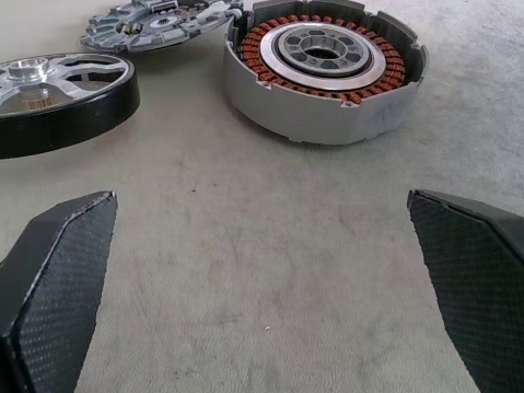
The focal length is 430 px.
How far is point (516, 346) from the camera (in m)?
0.066
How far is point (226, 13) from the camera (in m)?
0.213
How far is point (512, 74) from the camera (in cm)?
22.9
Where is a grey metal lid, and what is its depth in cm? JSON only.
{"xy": [160, 21], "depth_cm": 23.7}
